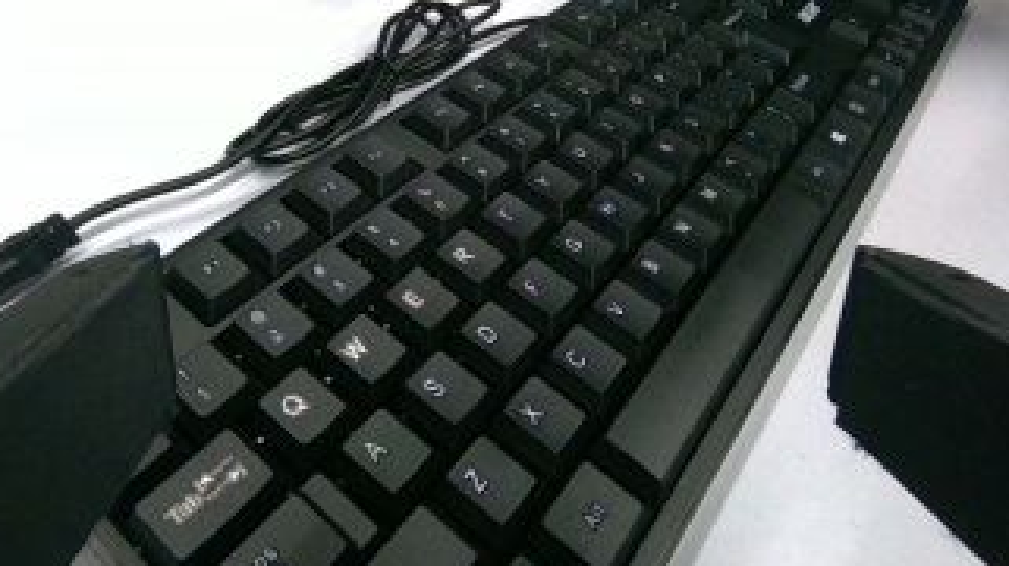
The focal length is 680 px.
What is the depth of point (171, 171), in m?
0.212
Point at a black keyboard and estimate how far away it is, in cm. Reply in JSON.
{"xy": [482, 316], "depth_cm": 16.1}
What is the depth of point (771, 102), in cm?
23.8
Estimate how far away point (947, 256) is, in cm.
22.0
